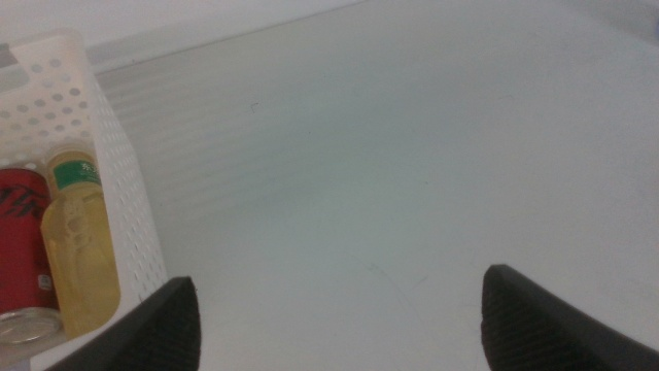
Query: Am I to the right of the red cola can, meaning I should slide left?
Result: Yep.
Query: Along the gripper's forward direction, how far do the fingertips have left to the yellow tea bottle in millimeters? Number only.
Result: 207
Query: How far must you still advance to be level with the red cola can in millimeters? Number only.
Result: 201
